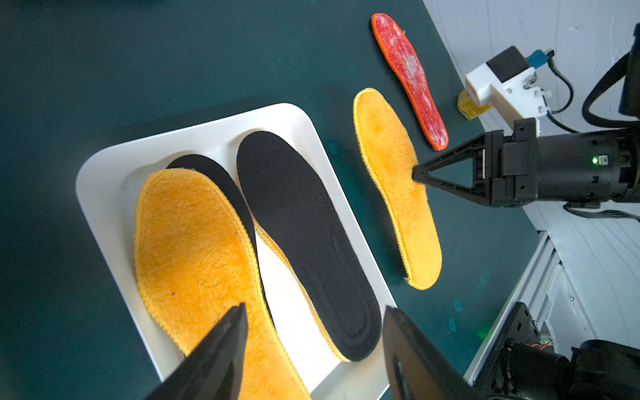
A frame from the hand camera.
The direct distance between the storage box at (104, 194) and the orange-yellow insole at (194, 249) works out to 7 cm.
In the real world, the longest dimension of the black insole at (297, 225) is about 23 cm.
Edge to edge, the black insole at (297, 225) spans 7 cm.
